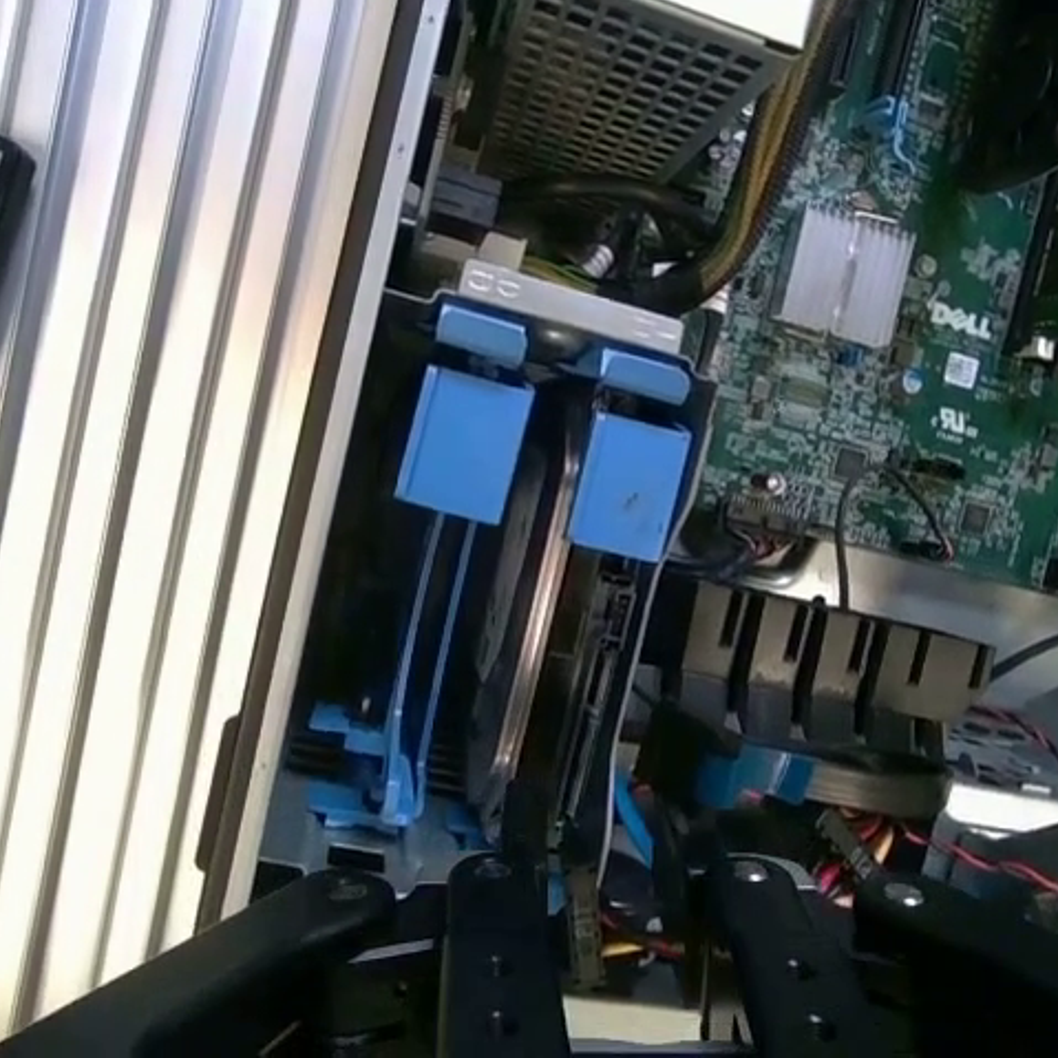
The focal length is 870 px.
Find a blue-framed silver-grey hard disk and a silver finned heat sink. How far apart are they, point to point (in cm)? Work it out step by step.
Blue-framed silver-grey hard disk: at (590, 663), depth ≈ 18.0 cm
Silver finned heat sink: at (851, 274), depth ≈ 31.1 cm
Gap across the image ≈ 15.8 cm
Depth gap = 31.1 - 18.0 = 13.1 cm
Straight-line distance = sqrt(gap across the image^2 + depth gap^2) = sqrt(15.8^2 + 13.1^2) = 20.5 cm
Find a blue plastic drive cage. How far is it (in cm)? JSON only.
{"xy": [354, 780], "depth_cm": 20.5}
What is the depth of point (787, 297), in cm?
30.6
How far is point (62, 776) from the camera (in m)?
0.319
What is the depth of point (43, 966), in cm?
32.5
